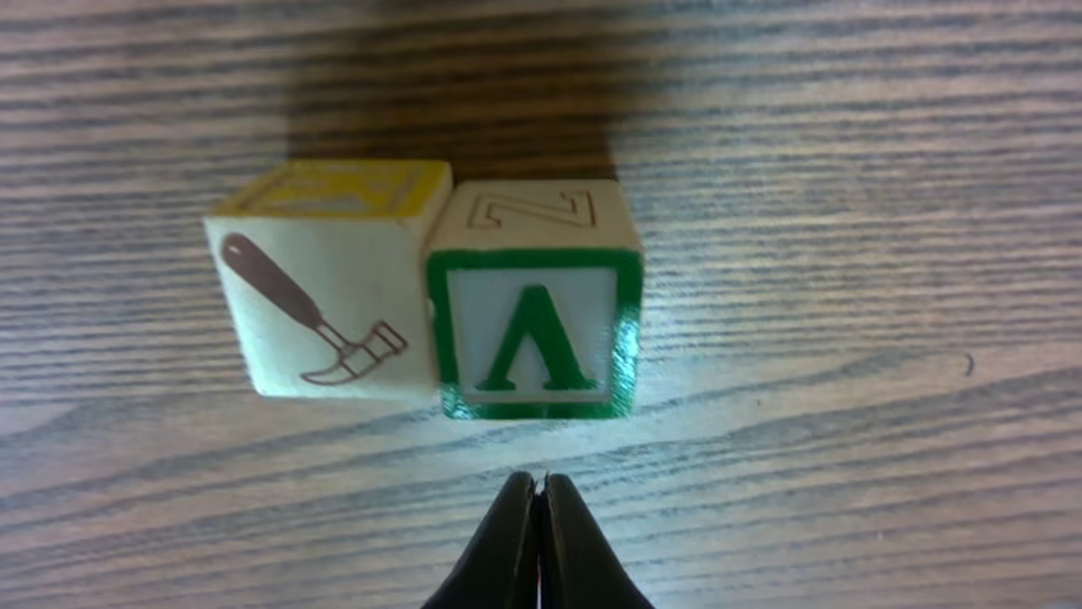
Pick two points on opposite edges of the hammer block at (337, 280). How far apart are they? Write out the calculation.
Real size ~ 2.8 cm
Edge pixels: (222, 280), (423, 280)
Size in the image = 423 - 222 = 201 px
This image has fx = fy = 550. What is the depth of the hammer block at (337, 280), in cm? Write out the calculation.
Distance from the camera = focal length * real size / size in the image = 550 * 2.8 / 201 = 7.7 cm
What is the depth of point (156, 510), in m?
0.143
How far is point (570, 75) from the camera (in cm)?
9.1
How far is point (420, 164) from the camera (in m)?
0.096
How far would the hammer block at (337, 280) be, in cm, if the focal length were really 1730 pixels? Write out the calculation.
Distance from the camera = focal length * real size / size in the image = 1730 * 2.8 / 201 = 24.1 cm
